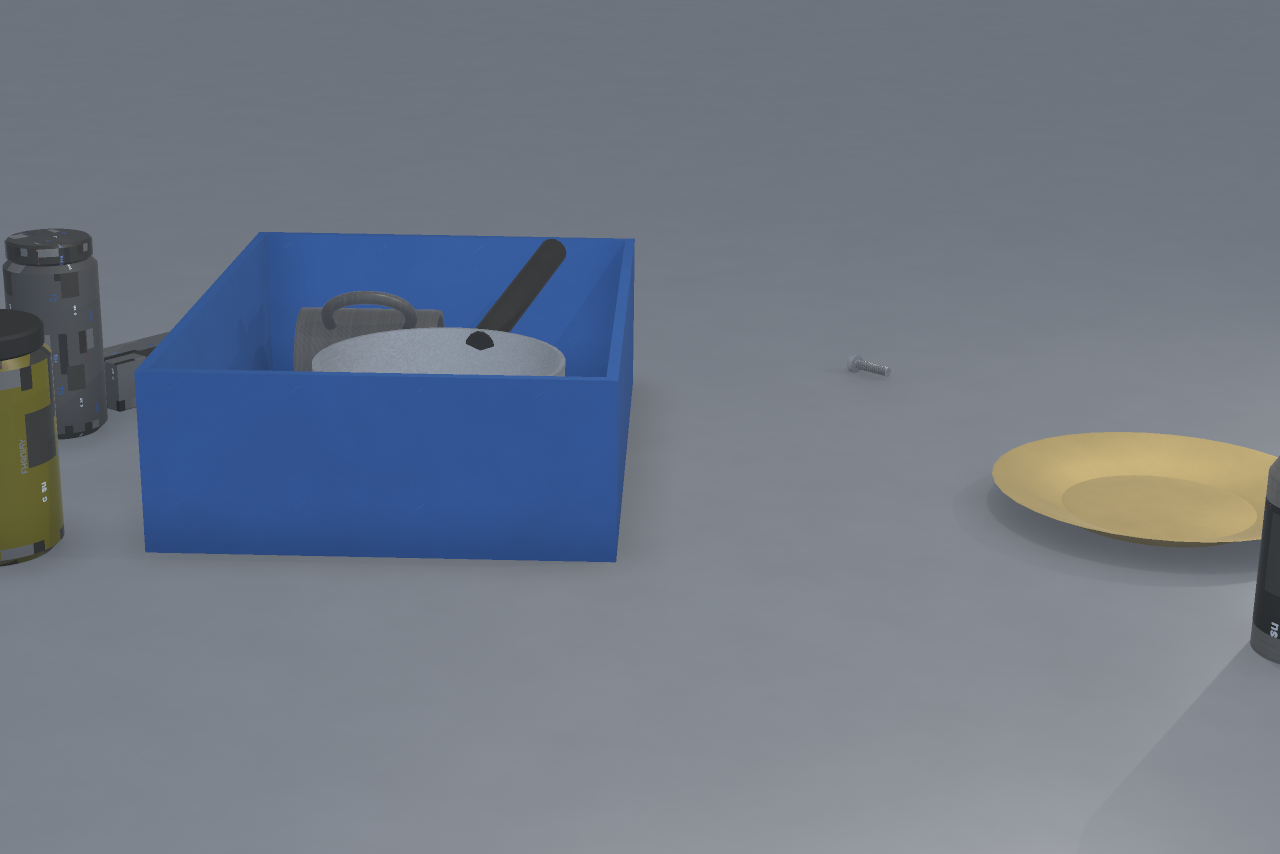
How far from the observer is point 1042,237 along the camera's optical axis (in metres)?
2.268

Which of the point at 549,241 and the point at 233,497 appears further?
the point at 549,241

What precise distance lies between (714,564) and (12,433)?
17.39 inches

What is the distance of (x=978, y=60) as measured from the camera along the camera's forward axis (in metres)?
3.569

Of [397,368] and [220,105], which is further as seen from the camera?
[220,105]

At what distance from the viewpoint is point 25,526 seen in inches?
52.01

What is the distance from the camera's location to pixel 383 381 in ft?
4.309

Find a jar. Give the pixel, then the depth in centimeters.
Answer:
(69, 316), 153.8 centimeters

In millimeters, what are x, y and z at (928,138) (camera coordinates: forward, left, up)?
(2841, -386, 386)

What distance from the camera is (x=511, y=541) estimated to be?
1344mm

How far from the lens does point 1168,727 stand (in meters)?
1.128

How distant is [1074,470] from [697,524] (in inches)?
11.30

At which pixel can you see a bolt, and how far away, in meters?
(859,365), 1.756 meters

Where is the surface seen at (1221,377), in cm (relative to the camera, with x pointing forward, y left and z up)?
(176.6, -48.4, 4.1)

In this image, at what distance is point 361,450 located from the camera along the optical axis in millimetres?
1327

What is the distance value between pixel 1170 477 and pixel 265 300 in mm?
711

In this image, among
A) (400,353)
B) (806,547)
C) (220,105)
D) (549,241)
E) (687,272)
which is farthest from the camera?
(220,105)

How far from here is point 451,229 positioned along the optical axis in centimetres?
226.7

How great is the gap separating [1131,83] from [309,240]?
6.528 feet
